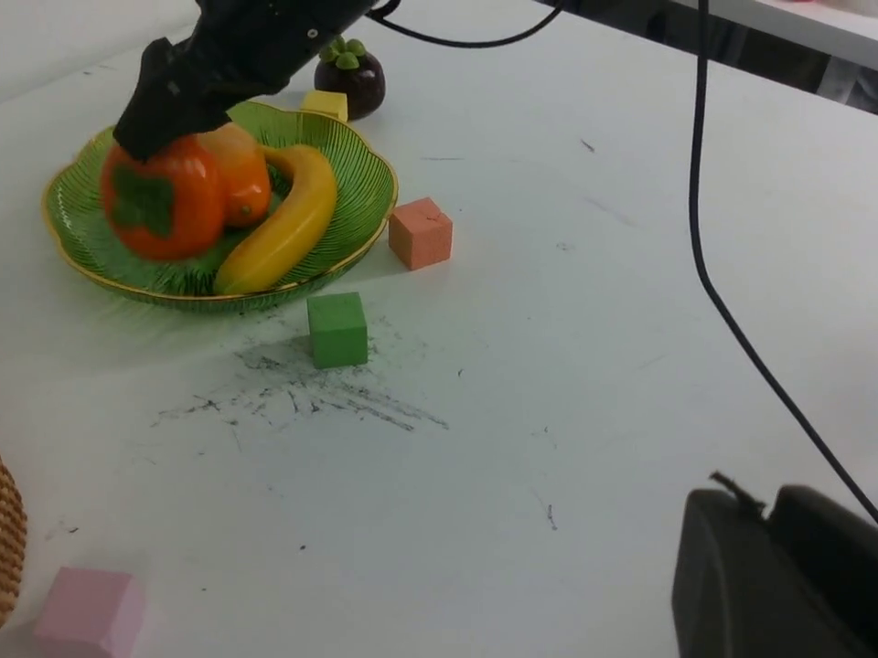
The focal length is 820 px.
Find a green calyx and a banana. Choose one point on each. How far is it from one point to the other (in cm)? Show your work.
Green calyx: pixel (144, 195), depth ≈ 55.2 cm
Banana: pixel (270, 252), depth ≈ 55.3 cm
Gap across the image ≈ 9.1 cm
Depth gap = 55.3 − 55.2 = 0.1 cm
Straight-line distance = √(gap across the image² + depth gap²) = √(9.1² + 0.1²) = 9.1 cm
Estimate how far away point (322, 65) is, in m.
0.73
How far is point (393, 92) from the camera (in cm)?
79.9
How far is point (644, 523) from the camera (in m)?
0.48
